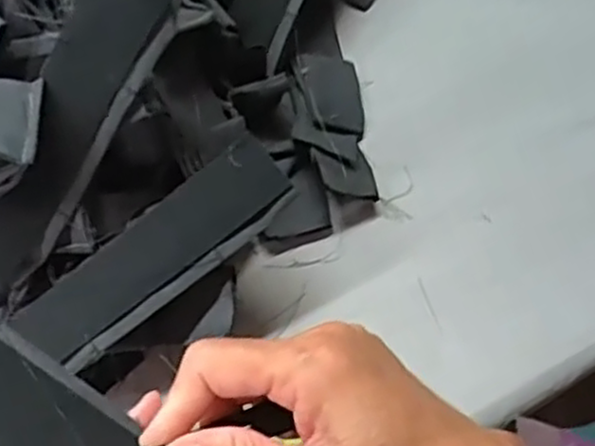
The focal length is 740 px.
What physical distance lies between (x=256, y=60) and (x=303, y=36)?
0.154 ft

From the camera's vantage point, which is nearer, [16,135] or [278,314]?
[16,135]

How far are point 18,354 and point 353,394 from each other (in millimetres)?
132

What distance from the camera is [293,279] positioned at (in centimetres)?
45.0

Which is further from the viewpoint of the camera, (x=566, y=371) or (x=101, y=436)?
(x=566, y=371)

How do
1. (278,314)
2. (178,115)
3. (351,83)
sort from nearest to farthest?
1. (178,115)
2. (278,314)
3. (351,83)

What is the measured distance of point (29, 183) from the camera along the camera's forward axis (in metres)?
0.40

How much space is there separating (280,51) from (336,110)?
0.05 metres

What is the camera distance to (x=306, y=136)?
1.505 ft

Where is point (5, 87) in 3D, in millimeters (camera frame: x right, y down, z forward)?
(-142, -65, 360)

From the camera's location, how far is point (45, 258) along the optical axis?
0.40 metres

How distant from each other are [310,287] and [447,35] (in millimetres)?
214

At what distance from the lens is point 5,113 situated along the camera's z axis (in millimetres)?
349

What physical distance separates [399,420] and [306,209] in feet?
0.77

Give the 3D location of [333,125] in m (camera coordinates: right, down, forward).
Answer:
(0.022, -0.060, 0.474)

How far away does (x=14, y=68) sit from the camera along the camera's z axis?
37.7cm

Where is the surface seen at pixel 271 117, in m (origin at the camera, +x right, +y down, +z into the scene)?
(-0.016, -0.063, 0.461)

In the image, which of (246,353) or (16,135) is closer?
(246,353)

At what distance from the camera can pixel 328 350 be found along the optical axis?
0.814ft

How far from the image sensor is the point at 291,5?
0.47 meters

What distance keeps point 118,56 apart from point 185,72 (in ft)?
0.19

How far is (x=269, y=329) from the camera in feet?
1.43

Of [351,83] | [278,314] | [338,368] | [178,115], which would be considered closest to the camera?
[338,368]
